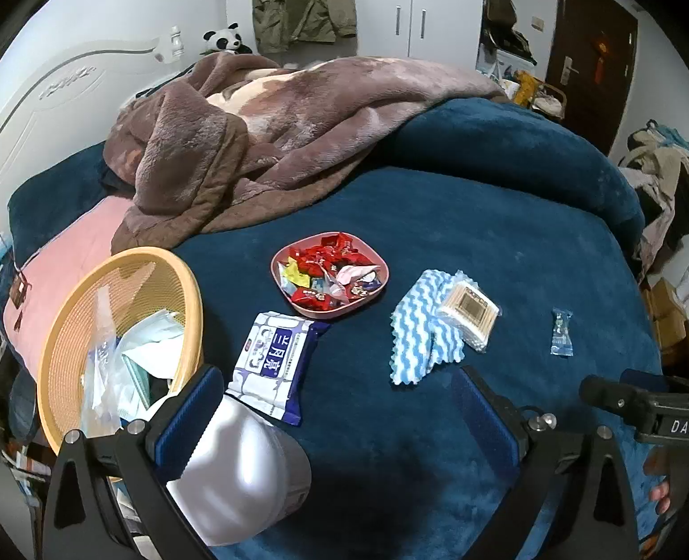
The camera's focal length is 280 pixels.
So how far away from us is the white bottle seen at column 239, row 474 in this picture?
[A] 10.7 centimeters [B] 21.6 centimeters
[A] 10.7 centimeters
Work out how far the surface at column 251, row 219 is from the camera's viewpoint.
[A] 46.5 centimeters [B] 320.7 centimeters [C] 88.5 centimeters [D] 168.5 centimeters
[A] 46.5 centimeters
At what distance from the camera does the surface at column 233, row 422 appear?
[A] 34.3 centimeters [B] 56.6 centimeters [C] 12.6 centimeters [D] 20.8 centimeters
[C] 12.6 centimeters
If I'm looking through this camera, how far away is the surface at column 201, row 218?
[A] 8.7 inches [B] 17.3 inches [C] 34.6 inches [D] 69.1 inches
[B] 17.3 inches
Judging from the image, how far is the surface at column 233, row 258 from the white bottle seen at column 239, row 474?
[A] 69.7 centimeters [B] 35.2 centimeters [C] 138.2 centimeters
[B] 35.2 centimeters
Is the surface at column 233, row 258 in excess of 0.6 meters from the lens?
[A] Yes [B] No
[B] No
